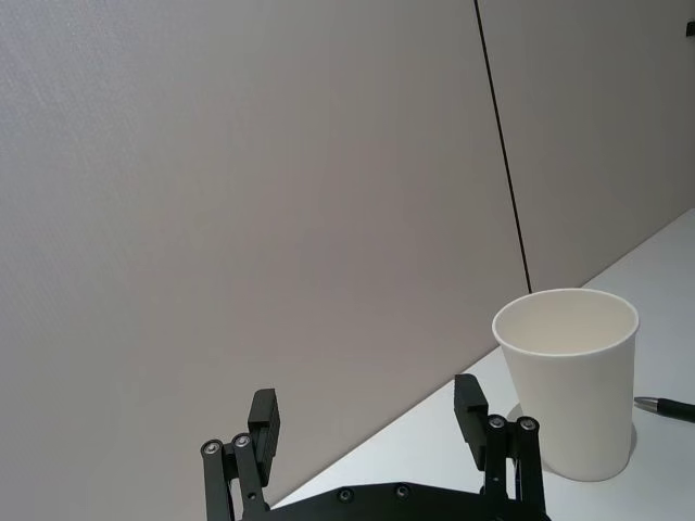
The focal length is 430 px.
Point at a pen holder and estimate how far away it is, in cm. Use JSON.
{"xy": [567, 380], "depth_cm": 25.8}
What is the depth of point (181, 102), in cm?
28.8
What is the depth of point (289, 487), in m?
0.36
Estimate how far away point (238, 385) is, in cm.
32.6
